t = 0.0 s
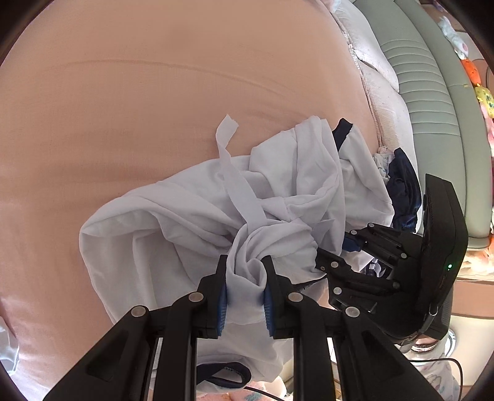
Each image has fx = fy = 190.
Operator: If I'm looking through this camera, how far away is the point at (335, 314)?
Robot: roughly 6.9 centimetres
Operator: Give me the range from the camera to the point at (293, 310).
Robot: roughly 7.3 centimetres
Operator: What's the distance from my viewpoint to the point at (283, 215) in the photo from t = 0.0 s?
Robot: roughly 13.5 centimetres
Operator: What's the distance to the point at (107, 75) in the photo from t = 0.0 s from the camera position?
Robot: roughly 12.2 centimetres
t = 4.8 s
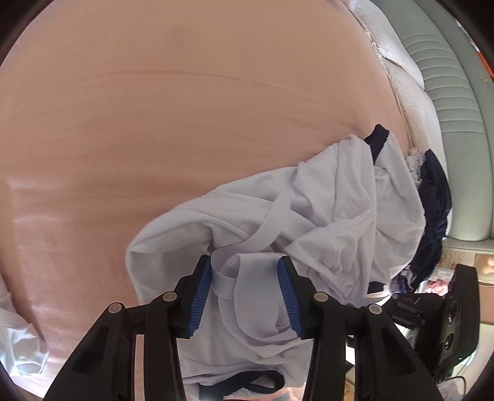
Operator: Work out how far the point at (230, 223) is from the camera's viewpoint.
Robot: roughly 13.6 centimetres
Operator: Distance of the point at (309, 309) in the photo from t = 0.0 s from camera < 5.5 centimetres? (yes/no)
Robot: no
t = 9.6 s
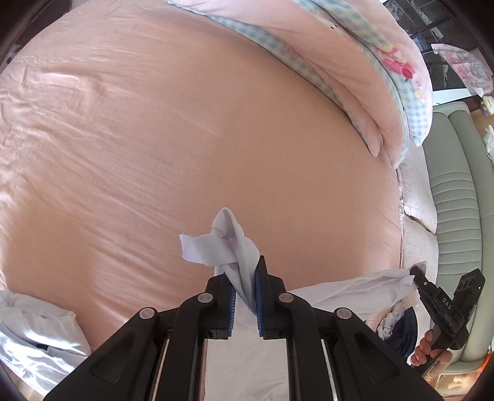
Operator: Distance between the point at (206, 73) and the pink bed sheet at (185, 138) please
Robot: roughly 17.8 centimetres
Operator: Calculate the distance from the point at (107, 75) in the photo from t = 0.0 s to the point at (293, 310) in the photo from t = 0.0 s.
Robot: roughly 25.4 centimetres
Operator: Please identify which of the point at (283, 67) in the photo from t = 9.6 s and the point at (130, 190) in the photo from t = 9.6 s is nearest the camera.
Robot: the point at (130, 190) in the photo from t = 9.6 s
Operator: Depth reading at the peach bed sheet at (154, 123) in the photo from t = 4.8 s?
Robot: roughly 15.8 centimetres
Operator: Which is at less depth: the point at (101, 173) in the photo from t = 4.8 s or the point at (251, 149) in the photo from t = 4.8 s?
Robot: the point at (101, 173) in the photo from t = 4.8 s
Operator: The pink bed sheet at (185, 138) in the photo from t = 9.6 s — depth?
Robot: roughly 27.4 centimetres
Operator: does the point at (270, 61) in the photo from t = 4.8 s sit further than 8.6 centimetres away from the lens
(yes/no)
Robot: yes
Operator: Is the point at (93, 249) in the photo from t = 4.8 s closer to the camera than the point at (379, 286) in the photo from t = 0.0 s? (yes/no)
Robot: no
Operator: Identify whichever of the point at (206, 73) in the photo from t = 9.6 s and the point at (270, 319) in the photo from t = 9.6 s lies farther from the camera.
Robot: the point at (206, 73) in the photo from t = 9.6 s
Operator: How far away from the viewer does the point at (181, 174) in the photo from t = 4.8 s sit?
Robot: roughly 17.3 centimetres
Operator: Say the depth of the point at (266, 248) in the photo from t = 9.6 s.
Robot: roughly 28.7 centimetres
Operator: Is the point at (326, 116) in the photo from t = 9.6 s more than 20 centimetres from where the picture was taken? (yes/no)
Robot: yes
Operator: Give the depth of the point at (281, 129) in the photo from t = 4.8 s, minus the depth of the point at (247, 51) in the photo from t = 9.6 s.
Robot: -17.0 centimetres
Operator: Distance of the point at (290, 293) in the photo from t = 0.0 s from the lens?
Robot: roughly 8.1 centimetres
